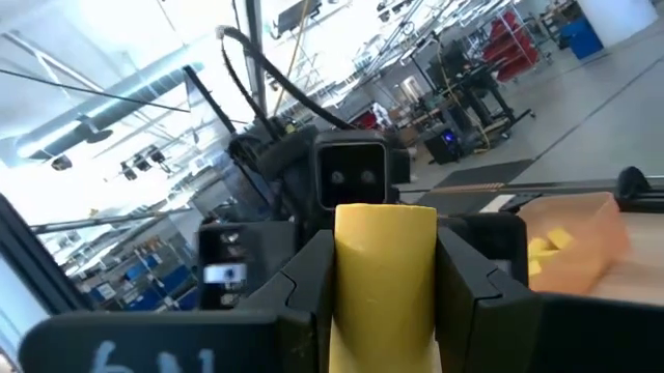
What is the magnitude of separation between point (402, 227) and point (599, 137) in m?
3.807

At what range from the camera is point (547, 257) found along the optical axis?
454mm

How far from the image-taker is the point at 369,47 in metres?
4.251

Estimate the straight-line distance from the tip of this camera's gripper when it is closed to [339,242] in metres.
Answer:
0.021

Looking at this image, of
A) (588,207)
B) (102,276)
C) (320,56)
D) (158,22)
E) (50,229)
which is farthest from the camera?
(320,56)

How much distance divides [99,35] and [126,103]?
18.93 inches

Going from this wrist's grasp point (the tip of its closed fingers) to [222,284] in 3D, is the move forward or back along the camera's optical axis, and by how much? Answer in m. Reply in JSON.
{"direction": "forward", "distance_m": 0.073}

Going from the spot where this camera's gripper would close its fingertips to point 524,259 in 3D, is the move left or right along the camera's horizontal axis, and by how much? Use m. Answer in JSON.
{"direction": "right", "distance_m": 0.089}

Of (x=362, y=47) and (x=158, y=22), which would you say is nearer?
(x=158, y=22)

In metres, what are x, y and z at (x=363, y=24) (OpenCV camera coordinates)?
(0.322, -2.070, 4.203)

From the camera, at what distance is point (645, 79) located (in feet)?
11.596

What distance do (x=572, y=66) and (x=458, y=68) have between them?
2103 millimetres

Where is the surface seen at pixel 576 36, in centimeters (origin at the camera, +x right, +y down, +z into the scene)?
(350.7, -223.3, 487.4)

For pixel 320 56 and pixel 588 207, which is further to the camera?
pixel 320 56

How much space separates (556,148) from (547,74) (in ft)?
7.643

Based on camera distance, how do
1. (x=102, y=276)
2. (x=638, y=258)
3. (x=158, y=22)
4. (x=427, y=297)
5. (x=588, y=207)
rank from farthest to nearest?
(x=102, y=276), (x=158, y=22), (x=588, y=207), (x=638, y=258), (x=427, y=297)

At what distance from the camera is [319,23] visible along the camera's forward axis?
3957 millimetres

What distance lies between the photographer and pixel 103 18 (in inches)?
86.67

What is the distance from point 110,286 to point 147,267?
37.2 centimetres

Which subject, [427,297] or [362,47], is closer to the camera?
[427,297]

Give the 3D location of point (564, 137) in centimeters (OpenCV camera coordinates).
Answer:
(239.6, -53.8, 350.4)

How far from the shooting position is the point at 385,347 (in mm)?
83

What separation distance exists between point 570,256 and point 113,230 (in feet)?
13.642

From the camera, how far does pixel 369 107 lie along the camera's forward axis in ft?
14.631

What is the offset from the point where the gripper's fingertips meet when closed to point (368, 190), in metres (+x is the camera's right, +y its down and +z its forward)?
(0.008, -0.017, 0.094)

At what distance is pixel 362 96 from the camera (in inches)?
174.36

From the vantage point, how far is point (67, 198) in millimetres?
3343
